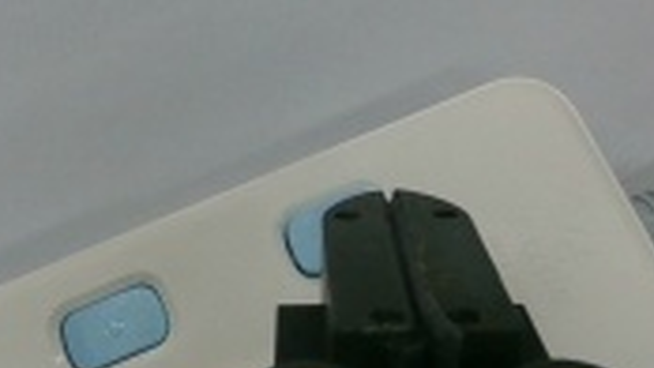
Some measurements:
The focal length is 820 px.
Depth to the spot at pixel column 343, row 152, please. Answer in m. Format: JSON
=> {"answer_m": 0.150}
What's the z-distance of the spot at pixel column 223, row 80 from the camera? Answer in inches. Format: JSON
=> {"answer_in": 7.4}
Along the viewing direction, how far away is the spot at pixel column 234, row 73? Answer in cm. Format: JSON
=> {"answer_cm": 18.9}
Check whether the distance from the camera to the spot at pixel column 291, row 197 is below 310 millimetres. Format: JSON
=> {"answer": true}
